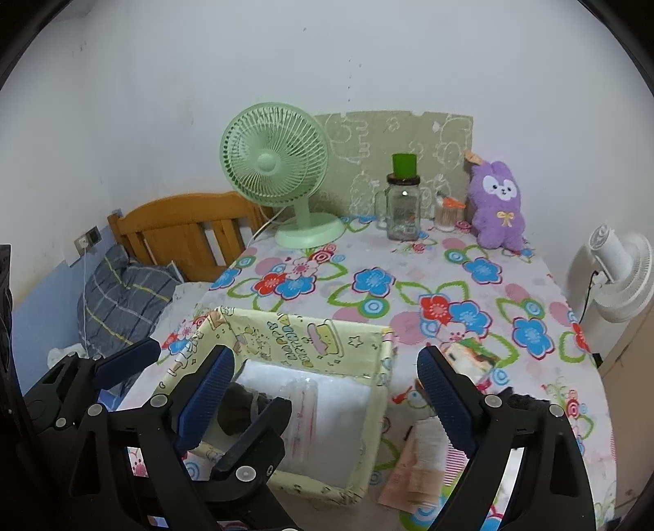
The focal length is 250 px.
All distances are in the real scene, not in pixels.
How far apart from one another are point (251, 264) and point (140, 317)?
559mm

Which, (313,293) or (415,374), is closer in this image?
(415,374)

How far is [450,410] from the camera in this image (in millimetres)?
76

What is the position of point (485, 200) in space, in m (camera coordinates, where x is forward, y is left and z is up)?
(0.458, -0.356, 0.176)

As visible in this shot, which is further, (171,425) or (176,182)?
(176,182)

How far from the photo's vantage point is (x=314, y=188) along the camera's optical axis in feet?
1.549

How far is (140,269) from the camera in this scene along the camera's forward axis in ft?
2.882

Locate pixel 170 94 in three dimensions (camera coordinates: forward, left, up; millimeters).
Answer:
(538, 507, 611)

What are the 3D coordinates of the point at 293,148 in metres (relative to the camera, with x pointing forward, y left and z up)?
(0.395, 0.056, 0.231)

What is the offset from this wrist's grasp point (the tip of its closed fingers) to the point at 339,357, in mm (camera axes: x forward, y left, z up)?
(120, -14, -42)

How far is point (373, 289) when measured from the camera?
417 mm

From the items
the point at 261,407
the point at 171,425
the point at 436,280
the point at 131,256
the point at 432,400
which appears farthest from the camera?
the point at 131,256

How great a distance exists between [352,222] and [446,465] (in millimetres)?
575

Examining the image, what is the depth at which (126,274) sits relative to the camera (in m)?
0.881

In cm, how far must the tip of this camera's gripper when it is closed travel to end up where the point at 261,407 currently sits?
14.3

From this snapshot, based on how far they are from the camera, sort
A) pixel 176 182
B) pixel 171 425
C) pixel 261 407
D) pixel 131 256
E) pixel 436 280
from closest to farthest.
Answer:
pixel 171 425 → pixel 261 407 → pixel 436 280 → pixel 176 182 → pixel 131 256

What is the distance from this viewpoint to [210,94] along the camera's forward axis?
0.533 m

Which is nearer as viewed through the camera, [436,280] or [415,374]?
[415,374]

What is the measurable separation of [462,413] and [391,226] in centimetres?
49.1

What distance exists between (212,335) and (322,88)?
595mm

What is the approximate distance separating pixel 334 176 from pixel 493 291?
0.478 m

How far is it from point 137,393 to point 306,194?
1.545ft

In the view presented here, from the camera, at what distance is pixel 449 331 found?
0.319 meters

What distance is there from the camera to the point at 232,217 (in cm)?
74.3

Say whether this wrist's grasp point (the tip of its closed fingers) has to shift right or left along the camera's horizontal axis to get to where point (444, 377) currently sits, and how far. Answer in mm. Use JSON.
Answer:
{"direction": "right", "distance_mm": 46}

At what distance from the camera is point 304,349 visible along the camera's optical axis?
0.260 meters

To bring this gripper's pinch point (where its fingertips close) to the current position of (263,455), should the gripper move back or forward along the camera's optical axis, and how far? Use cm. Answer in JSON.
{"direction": "back", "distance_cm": 5.3}
